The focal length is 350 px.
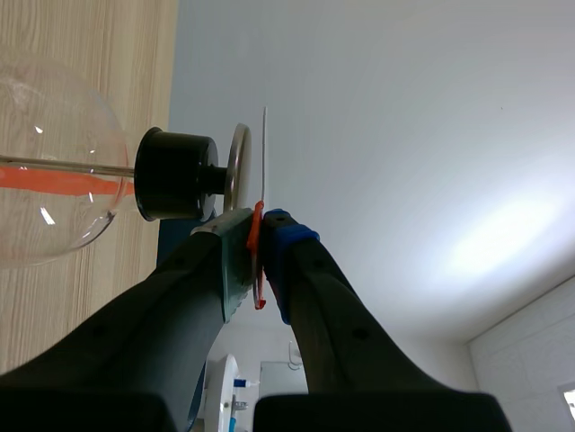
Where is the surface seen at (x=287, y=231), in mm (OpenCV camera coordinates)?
(-1, 5, 106)

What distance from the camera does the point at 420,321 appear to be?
2.448 metres

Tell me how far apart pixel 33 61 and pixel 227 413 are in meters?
2.499

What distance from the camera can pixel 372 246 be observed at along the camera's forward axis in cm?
170.9

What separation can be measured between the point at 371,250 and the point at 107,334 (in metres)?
1.737

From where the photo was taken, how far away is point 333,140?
1.189 metres

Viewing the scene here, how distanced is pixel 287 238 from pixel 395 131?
1140 mm

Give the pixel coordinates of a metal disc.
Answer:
[240,166]

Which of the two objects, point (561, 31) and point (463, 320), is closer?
point (561, 31)

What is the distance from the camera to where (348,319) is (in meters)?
0.071

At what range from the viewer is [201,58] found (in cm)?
94.0

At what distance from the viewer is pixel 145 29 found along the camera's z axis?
0.418 m

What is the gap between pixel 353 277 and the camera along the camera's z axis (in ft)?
6.471

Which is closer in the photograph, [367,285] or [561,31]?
[561,31]

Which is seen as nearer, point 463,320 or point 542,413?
point 542,413

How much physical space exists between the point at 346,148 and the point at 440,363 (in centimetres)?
219.1

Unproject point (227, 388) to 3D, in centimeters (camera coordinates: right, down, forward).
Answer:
(-42.4, 113.5, 227.7)

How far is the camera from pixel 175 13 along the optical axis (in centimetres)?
52.3
